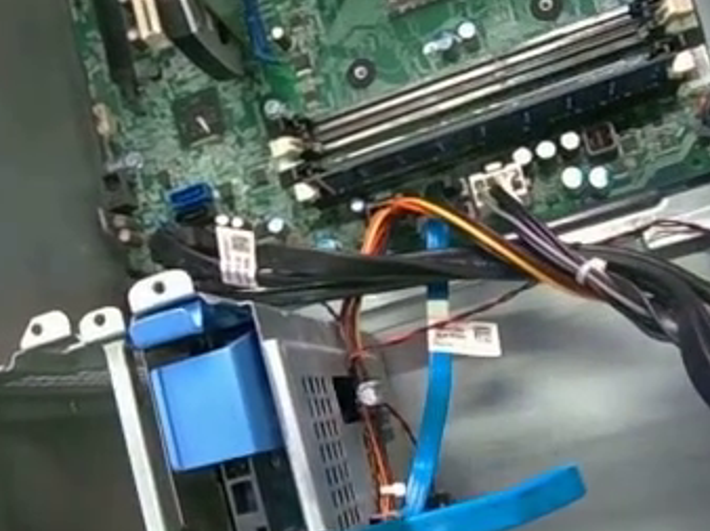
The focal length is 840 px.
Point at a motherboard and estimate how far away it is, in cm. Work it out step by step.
Pixel: (322, 36)
Edge pixels: (83, 62), (692, 2)
Apparent size = √((692 - 83)² + (62 - 2)²) = 612 px
Actual size ≈ 25.3 cm
Depth = focal length · actual size / apparent size = 840 · 25.3 / 612 = 34.7 cm
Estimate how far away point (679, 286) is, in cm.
24.3
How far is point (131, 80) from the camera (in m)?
0.36
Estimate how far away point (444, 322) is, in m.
0.28
